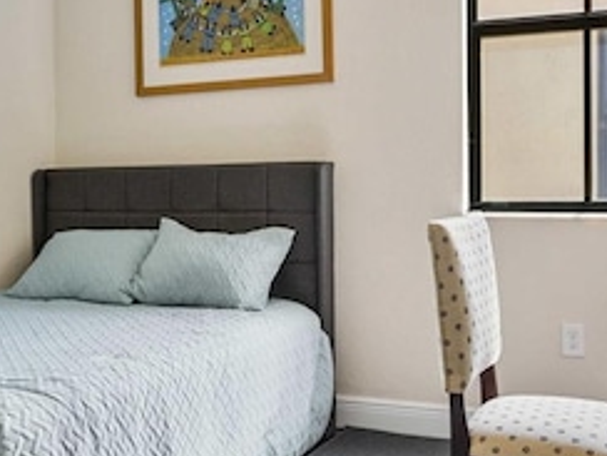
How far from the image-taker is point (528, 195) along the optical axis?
3.35 m

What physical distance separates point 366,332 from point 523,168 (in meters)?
0.88

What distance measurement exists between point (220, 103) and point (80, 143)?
0.75 metres

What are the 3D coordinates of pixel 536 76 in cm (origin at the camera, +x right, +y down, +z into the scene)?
(87, -58, 332)

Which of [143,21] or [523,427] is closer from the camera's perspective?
[523,427]

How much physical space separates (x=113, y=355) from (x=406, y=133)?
1.59m

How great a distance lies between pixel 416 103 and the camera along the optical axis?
335cm

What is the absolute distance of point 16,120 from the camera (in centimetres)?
370

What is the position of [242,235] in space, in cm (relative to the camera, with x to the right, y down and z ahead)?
(-25, 3, 334)

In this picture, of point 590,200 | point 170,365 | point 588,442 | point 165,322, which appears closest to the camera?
point 588,442

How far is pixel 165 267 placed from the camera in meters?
3.21

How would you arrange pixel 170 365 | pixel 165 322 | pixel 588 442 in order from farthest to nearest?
pixel 165 322
pixel 170 365
pixel 588 442

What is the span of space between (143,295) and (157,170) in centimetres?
64

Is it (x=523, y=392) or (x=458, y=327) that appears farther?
(x=523, y=392)

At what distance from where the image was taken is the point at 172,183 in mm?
3581

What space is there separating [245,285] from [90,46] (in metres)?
1.51

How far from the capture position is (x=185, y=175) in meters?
3.56

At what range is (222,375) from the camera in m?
2.51

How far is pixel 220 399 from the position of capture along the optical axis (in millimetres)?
2479

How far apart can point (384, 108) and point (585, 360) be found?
1.18 m

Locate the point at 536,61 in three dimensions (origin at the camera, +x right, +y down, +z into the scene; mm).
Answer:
(865, -631, 3316)

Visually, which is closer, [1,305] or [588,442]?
[588,442]

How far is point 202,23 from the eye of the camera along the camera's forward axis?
364 centimetres
